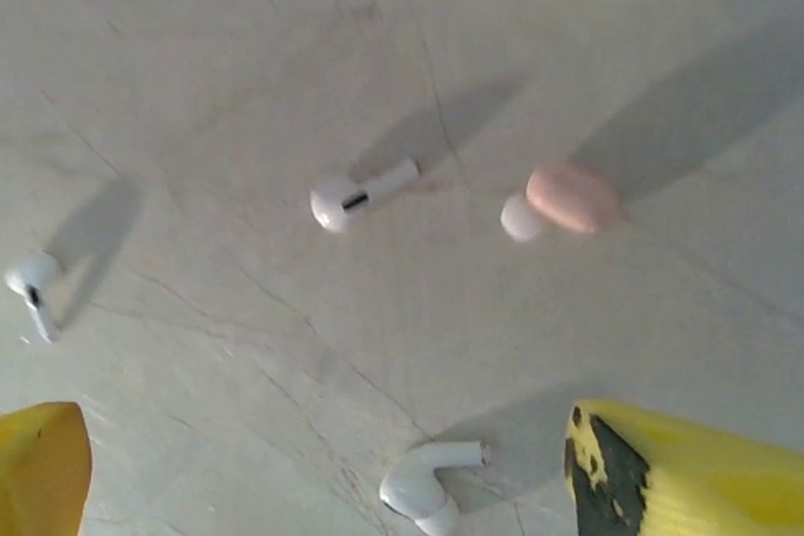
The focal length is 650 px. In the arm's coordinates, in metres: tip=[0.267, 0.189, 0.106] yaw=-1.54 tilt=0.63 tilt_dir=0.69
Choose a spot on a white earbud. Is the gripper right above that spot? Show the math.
White earbud: pixel (412, 490)
Going straight down, the gripper lands at: (465, 322)
Offset right in the picture ≈ -0.013 m
Offset up in the picture ≈ -0.045 m
Picture right, in the arm's axes = (cos(yaw), sin(yaw)) = (cos(-1.54), sin(-1.54)) = (0.031, -1.000)
Picture up, in the arm's axes = (-sin(yaw), cos(yaw)) = (1.000, 0.031)
Move = offset right × picture right + offset up × picture up = -0.013 × (0.031, -1.000) + (-0.045) × (1.000, 0.031) = (-0.045, 0.012) m
Goal = tip + move = (0.267, 0.189) + (-0.045, 0.012) = (0.222, 0.201) m
Length of the move = √((-0.045)² + 0.012²) = 0.047 m
Lined up (within 0.02 m)? 0.047 ≥ 0.02, so no
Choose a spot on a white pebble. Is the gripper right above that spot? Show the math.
White pebble: pixel (518, 220)
Going straight down, the gripper lands at: (465, 322)
Offset right in the picture ≈ 0.016 m
Offset up in the picture ≈ 0.029 m
Picture right, in the arm's axes = (cos(yaw), sin(yaw)) = (cos(-1.54), sin(-1.54)) = (0.031, -1.000)
Picture up, in the arm's axes = (-sin(yaw), cos(yaw)) = (1.000, 0.031)
Move = offset right × picture right + offset up × picture up = 0.016 × (0.031, -1.000) + 0.029 × (1.000, 0.031) = (0.029, -0.015) m
Goal = tip + move = (0.267, 0.189) + (0.029, -0.015) = (0.296, 0.174) m
Length of the move = √(0.029² + (-0.015)²) = 0.033 m
Lined up (within 0.02 m)? 0.033 ≥ 0.02, so no
